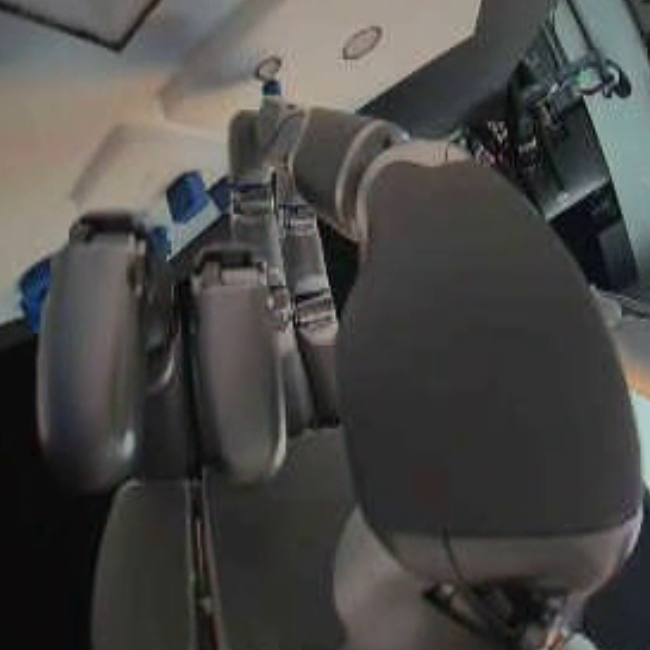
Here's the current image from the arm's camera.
the surface at (160,34) distance from lens = 7.8 cm.
farther item, the surface at (129,155) vs the surface at (555,134) = The surface at (555,134).
distance from the surface at (129,155) to the surface at (486,55) = 32.8 cm.
nearer to lens (the surface at (486,55) / the surface at (151,25)) = The surface at (151,25).
viewer distance to the surface at (427,96) = 28.5 cm.
Euclidean the surface at (594,148)–the surface at (160,34) = 160.0 cm.
the surface at (594,148) range from camera = 97.6 cm.
